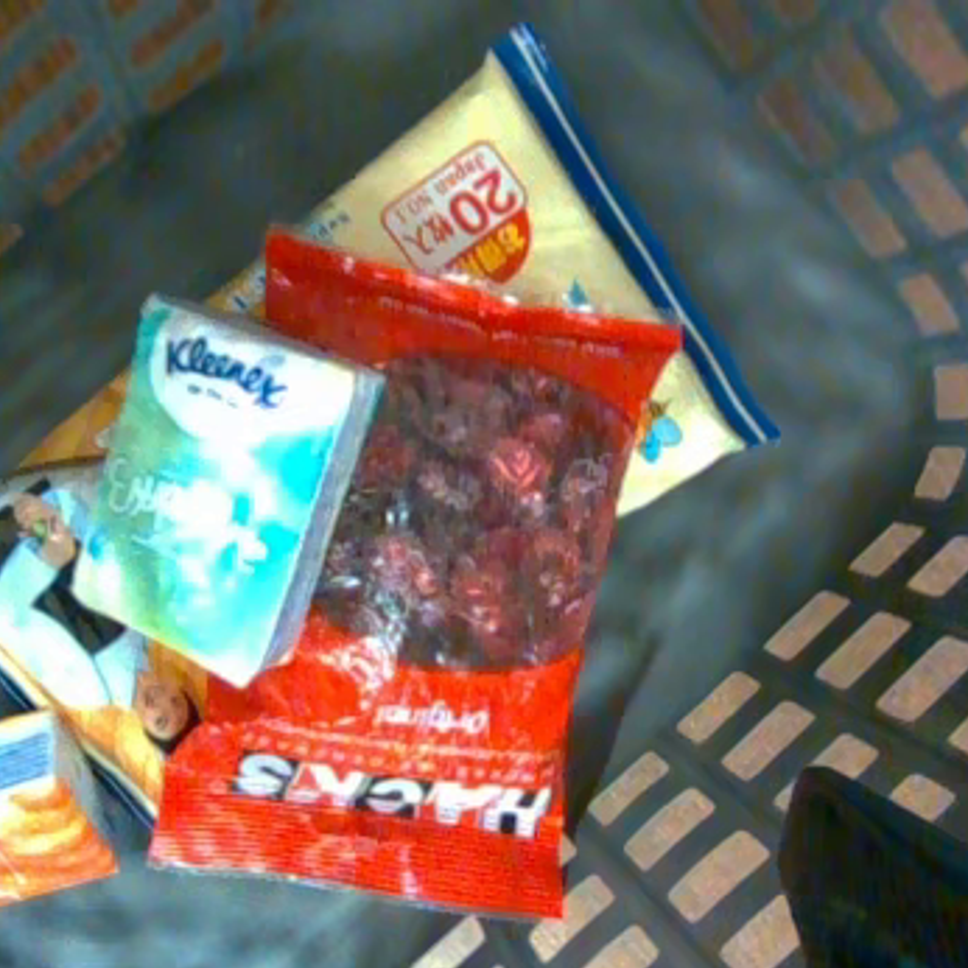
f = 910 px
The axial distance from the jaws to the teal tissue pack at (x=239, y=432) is 10.8 centimeters.
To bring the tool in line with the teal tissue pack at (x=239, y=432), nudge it left.
